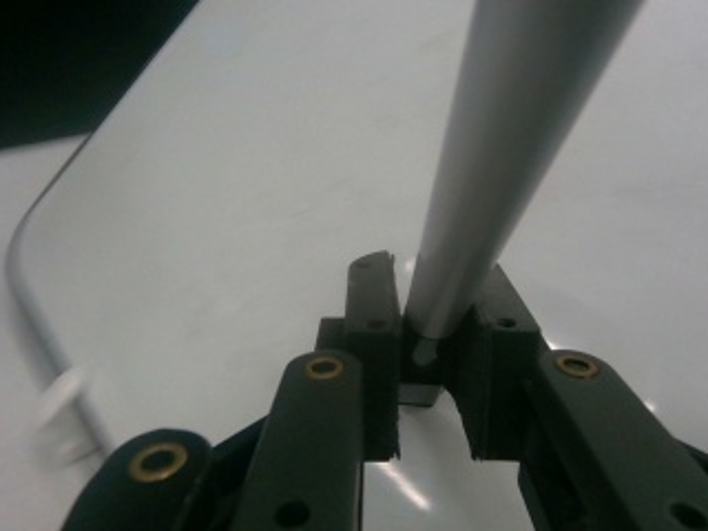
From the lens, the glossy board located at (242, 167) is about 19 cm away.
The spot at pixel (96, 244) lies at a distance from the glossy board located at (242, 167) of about 8 cm.
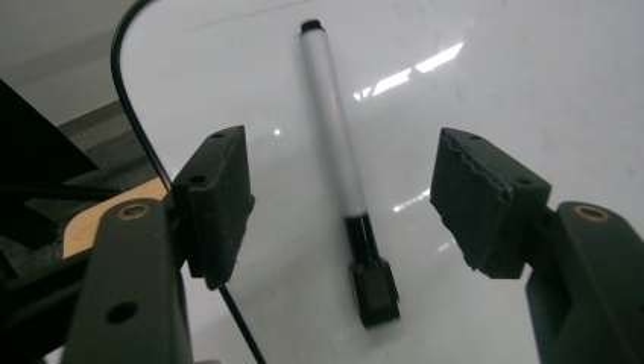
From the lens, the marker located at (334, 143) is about 13 cm away.
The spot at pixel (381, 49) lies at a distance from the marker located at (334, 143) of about 4 cm.
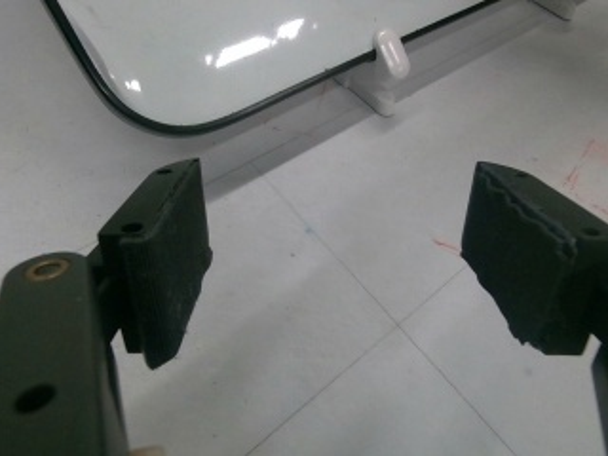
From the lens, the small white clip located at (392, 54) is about 18 cm away.
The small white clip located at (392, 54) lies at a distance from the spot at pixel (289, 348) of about 13 cm.
